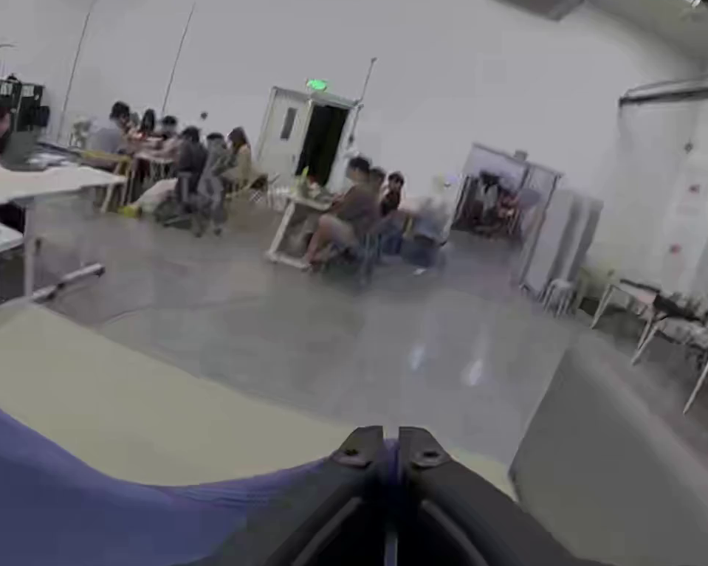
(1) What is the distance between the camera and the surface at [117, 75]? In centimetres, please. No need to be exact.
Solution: I'd say 667 cm.
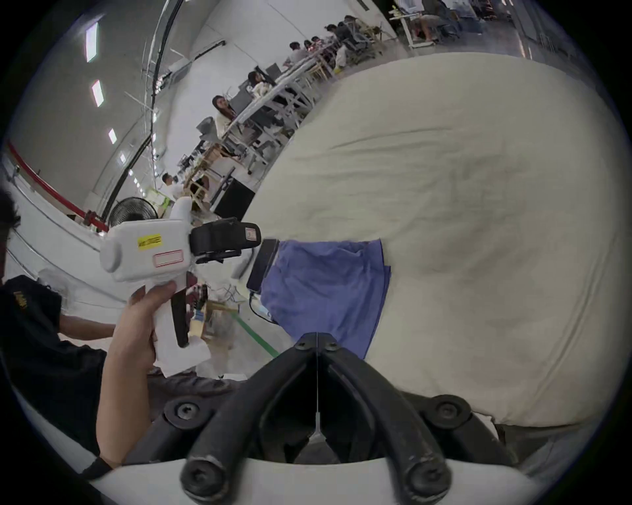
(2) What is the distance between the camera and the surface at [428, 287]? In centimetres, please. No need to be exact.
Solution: I'd say 25 cm.
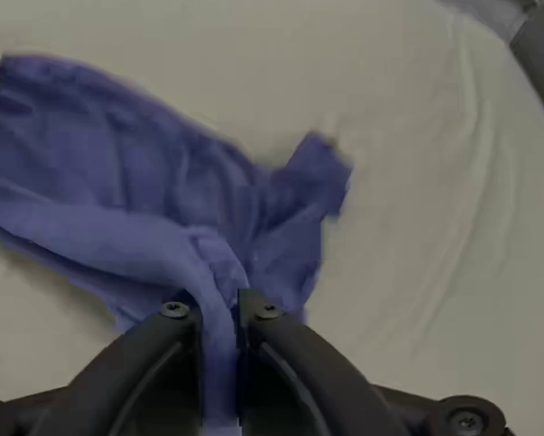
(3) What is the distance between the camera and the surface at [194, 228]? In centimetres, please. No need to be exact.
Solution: I'd say 19 cm.
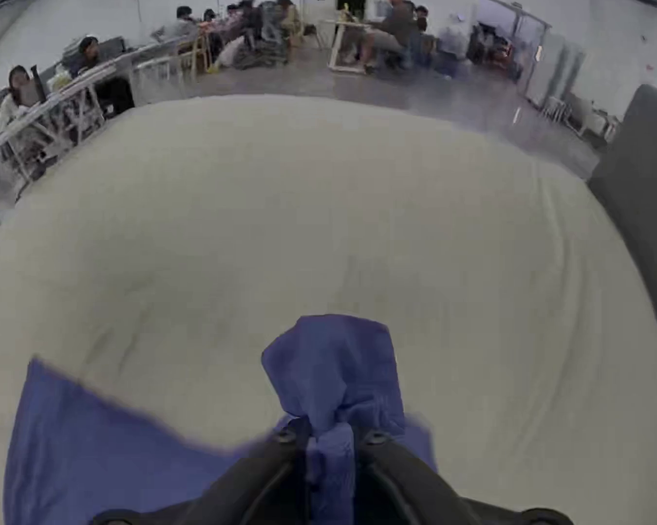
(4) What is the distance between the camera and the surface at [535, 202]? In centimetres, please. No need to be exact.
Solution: I'd say 54 cm.
